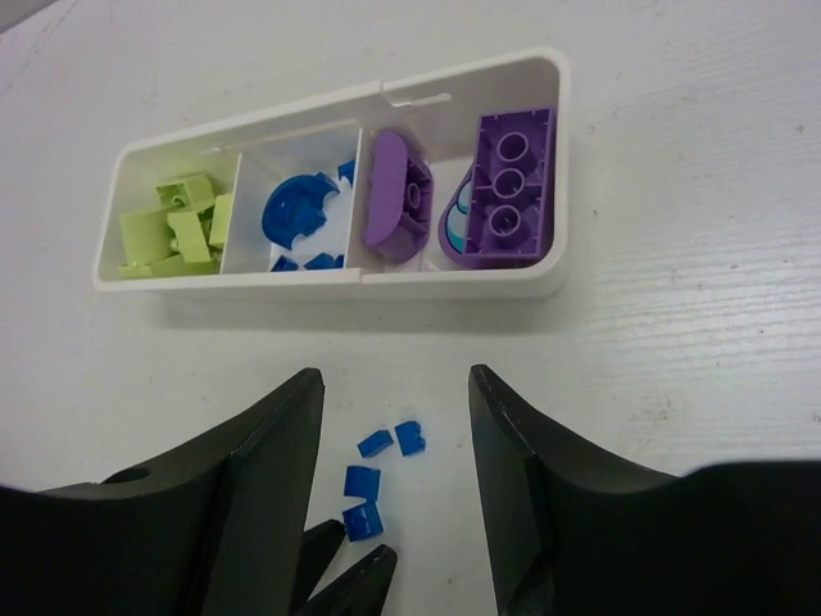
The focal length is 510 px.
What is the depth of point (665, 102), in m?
0.239
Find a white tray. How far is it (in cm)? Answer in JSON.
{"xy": [249, 153], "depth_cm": 30.5}
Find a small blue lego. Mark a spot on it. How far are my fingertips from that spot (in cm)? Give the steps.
Where the fingertips would meet: pixel (395, 377), depth: about 14.9 cm
Small blue lego: pixel (408, 430), depth: about 25.8 cm
Ahead = object depth - fingertip depth = 25.8 - 14.9 = 10.9 cm
Right of the fingertips: about 0.3 cm
Down from the fingertips: about 4.1 cm
Distance = sqrt(ahead^2 + right^2 + down^2) = sqrt(10.9^2 + 0.3^2 + 4.1^2) = 11.6 cm
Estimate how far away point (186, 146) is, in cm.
30.6
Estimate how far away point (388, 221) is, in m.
0.250
